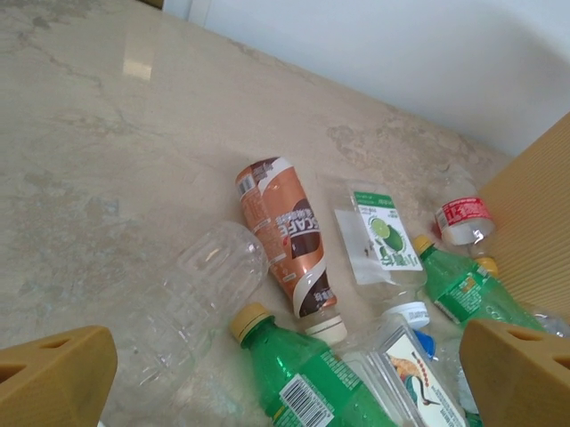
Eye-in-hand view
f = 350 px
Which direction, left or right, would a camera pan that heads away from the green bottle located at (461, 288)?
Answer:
left
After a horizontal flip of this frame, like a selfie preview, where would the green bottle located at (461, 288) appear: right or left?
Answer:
left
